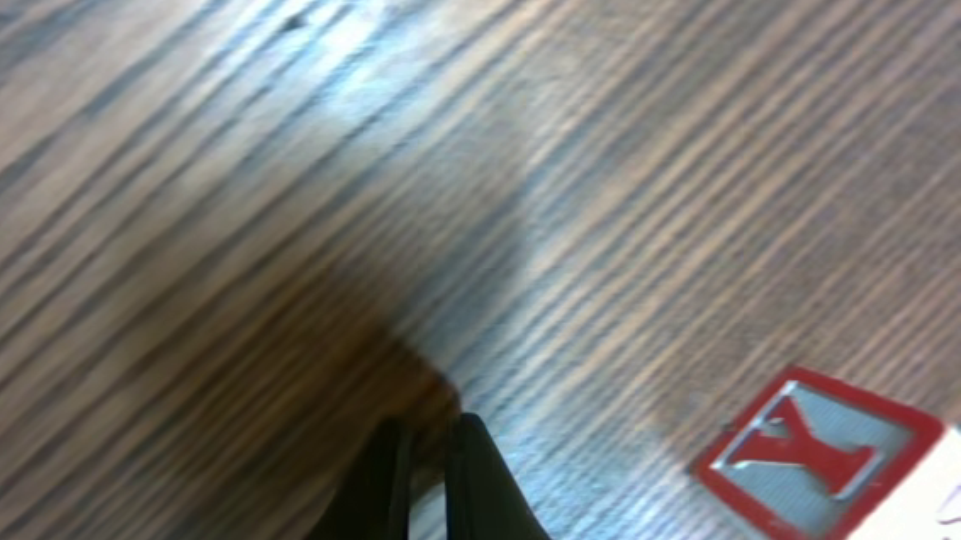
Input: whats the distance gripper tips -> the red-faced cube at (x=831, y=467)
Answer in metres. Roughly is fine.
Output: ~0.07 m
